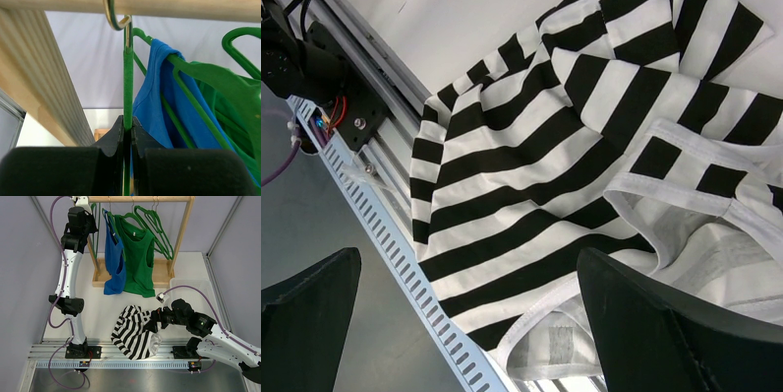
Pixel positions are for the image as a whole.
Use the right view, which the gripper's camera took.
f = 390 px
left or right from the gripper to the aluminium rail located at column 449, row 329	left
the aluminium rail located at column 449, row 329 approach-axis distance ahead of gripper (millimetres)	70
